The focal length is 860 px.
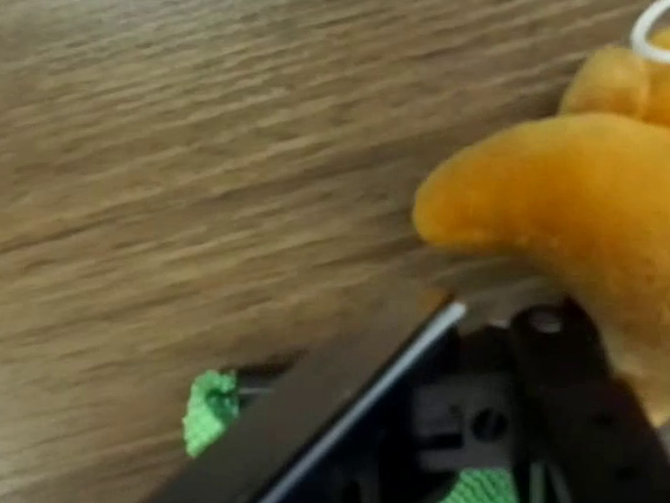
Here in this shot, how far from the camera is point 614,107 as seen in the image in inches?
5.63

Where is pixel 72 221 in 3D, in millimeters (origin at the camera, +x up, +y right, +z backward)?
(6, -51, -184)

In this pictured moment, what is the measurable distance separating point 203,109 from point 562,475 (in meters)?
0.111

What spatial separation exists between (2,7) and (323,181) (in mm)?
68

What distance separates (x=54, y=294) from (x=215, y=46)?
60 mm

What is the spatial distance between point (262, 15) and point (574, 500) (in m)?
0.117

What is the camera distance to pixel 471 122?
17.2cm

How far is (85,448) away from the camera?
7.71 inches

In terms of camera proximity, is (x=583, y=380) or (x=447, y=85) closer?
(x=583, y=380)

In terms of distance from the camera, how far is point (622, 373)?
118 mm

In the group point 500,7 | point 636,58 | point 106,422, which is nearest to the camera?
point 636,58

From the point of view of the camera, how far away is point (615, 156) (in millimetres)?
126

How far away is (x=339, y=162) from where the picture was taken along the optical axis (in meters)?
0.176

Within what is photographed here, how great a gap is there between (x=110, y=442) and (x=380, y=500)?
0.371ft

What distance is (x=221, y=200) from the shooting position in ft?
0.593

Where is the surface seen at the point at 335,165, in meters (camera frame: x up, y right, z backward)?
(0.018, 0.000, -0.177)

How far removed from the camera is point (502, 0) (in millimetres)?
166

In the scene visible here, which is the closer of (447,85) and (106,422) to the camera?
(447,85)

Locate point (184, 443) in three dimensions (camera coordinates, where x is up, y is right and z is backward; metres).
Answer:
(-0.040, -0.030, -0.194)

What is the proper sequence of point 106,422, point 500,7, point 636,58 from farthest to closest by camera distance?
point 106,422 > point 500,7 > point 636,58

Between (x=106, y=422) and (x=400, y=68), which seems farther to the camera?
(x=106, y=422)

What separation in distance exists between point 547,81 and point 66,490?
132 millimetres

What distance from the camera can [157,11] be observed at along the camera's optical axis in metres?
0.173
